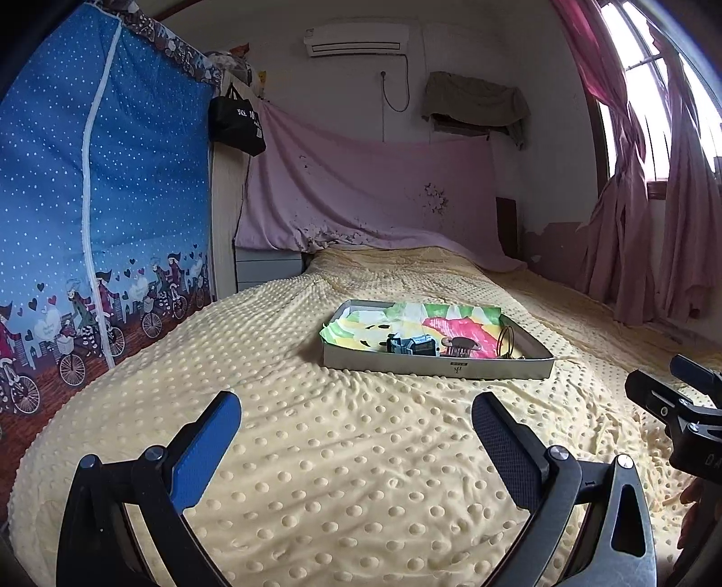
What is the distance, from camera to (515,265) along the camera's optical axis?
4.880 feet

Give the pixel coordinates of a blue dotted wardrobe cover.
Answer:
(99,203)

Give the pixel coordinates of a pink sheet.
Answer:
[370,199]

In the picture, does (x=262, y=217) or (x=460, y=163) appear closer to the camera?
(x=262, y=217)

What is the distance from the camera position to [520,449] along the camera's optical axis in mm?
69

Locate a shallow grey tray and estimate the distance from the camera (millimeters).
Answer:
(433, 365), 346 millimeters

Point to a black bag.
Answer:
(236, 120)

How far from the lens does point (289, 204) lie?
155.1cm

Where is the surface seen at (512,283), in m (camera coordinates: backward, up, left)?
(-1.325, 0.171, -0.838)

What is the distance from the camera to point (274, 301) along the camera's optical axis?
627 mm

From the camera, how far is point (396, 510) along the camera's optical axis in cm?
16.7

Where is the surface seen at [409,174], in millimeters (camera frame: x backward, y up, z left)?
(-1701, 956, -357)

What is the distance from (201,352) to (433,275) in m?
0.966

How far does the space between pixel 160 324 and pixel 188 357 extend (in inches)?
26.65

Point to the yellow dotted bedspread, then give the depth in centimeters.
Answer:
(342, 452), 22.9 centimeters

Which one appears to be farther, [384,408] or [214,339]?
[214,339]

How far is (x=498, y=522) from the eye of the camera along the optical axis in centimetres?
14.3

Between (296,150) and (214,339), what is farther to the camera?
(296,150)

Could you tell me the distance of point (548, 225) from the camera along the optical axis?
1.377 meters

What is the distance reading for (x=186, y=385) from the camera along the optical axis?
10.97 inches

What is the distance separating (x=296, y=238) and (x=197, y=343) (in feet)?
3.862

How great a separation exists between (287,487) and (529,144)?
2228 mm
